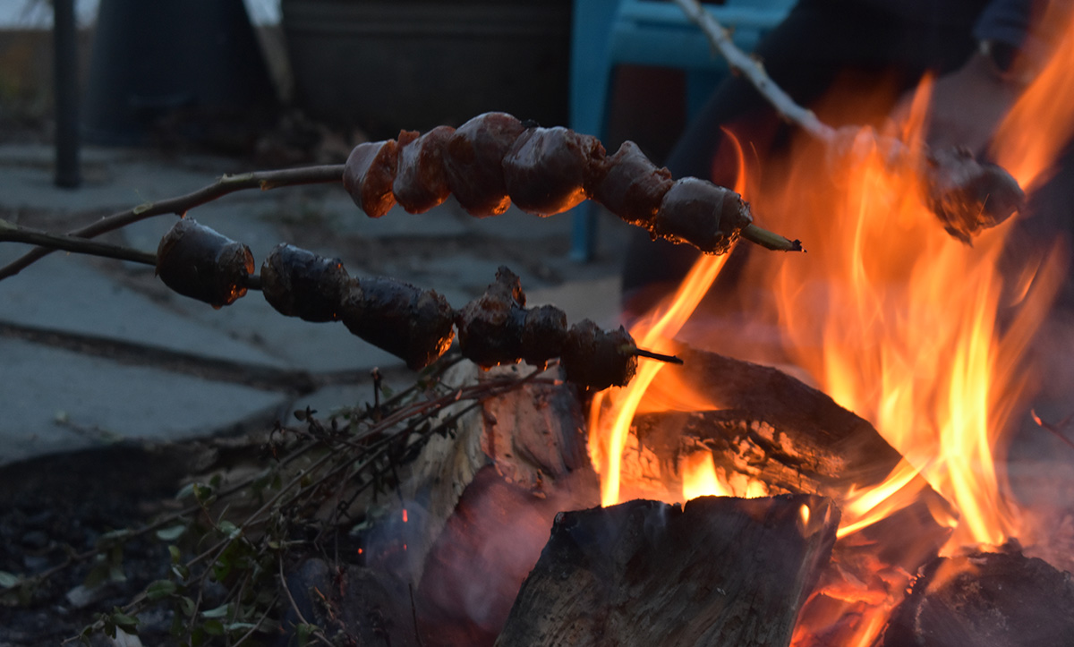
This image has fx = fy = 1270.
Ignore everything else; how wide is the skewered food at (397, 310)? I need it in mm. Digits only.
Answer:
33
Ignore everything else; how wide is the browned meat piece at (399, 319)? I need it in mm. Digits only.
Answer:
34
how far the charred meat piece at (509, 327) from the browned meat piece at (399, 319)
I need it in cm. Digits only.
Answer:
5.4
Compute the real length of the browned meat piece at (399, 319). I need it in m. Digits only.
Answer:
0.056
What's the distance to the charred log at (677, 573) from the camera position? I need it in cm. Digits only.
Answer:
63.5
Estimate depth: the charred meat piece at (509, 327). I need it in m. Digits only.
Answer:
0.623
